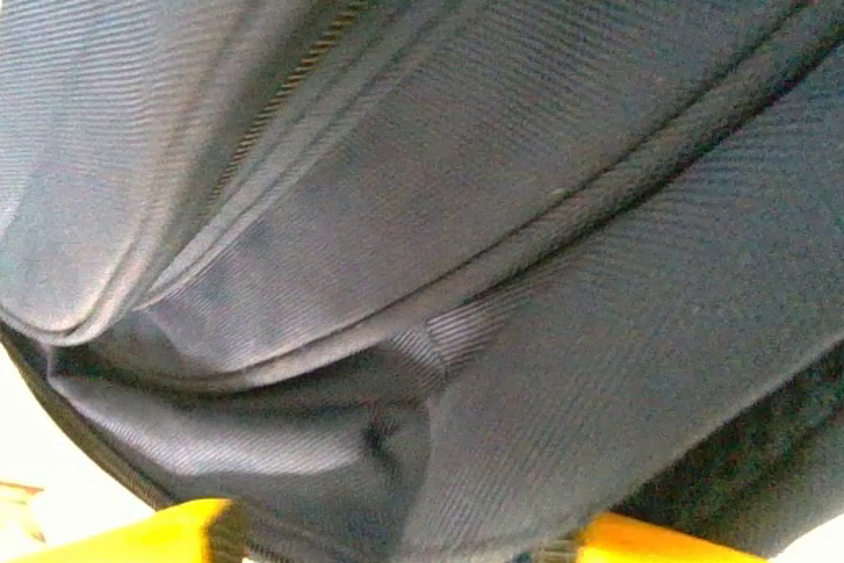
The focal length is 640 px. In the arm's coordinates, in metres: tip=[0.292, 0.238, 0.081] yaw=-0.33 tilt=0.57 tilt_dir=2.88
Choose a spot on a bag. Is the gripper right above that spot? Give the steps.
Bag: pixel (417, 236)
Where the gripper would land: (393, 533)
Offset right in the picture: about -0.008 m, after correcting for the viewing angle (in raw pixels, the point is right of the landing spot)
Offset up in the picture: about 0.039 m
Picture right, in the arm's axes = (cos(yaw), sin(yaw)) = (cos(-0.33), sin(-0.33)) = (0.946, -0.324)
Picture up, in the arm's axes = (-sin(yaw), cos(yaw)) = (0.324, 0.946)
Move = offset right * picture right + offset up * picture up = -0.008 * (0.946, -0.324) + 0.039 * (0.324, 0.946) = (0.005, 0.039) m
Goal = tip + move = (0.292, 0.238) + (0.005, 0.039) = (0.297, 0.277) m
Length of the move = sqrt(0.005^2 + 0.039^2) = 0.039 m
Lined up (within 0.02 m)? 0.039 >= 0.02, so no
